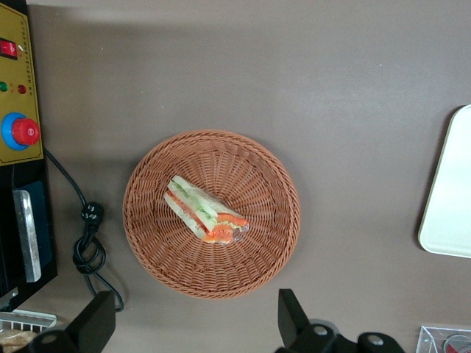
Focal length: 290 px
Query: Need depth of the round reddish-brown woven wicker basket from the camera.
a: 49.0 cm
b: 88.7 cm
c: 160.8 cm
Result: a
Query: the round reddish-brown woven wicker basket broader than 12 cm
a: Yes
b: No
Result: a
